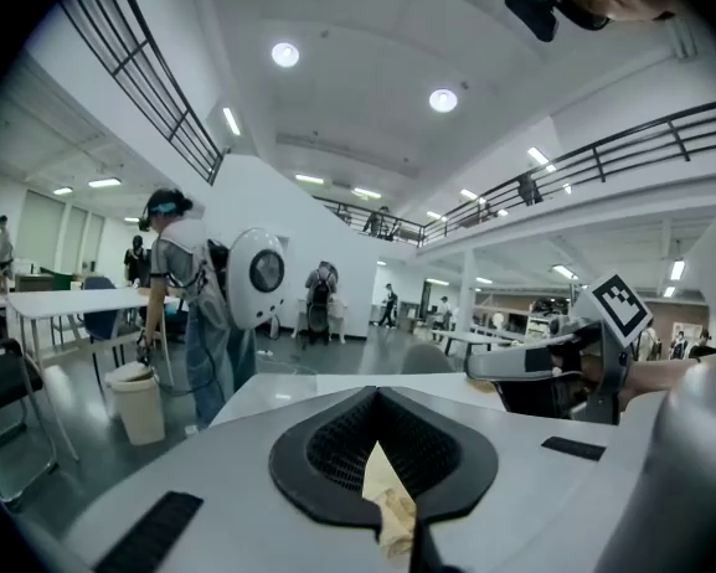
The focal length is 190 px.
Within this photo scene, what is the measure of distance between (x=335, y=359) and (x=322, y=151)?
691.7 cm

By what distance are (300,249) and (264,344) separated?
1.930 meters

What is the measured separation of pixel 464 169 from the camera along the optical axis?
419.6 cm

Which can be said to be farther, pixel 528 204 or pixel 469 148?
pixel 469 148

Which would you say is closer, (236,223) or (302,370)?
(302,370)

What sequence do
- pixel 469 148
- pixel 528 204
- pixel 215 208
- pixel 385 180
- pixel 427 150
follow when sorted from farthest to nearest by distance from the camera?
pixel 385 180
pixel 427 150
pixel 469 148
pixel 215 208
pixel 528 204

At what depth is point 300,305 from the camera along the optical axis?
11.098 ft

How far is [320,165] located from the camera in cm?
677.8

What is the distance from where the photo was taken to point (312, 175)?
7374 mm

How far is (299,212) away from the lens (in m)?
3.723

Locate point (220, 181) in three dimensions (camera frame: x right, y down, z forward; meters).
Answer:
(-3.002, -2.275, 3.336)

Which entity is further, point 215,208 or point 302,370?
point 215,208

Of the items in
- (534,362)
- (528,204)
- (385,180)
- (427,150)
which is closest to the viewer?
(534,362)

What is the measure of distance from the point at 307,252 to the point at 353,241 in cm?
101.5

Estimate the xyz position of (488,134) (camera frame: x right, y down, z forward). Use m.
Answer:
(2.961, -3.648, 3.120)

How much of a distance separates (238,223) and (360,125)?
445.7 centimetres

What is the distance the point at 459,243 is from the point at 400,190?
4892 mm

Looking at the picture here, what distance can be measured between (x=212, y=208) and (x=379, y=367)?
14.531 ft

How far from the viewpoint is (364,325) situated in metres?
4.032

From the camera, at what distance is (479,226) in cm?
324.8

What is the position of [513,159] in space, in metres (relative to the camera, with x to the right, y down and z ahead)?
(4.048, -3.495, 3.518)

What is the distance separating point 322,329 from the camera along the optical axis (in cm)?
320.8

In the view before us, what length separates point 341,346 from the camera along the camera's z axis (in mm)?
3284
